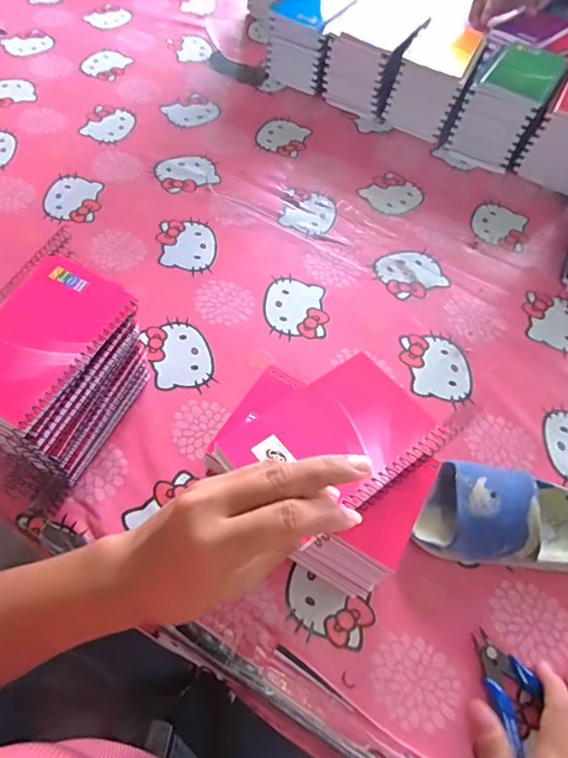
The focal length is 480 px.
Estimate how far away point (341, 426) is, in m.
0.296
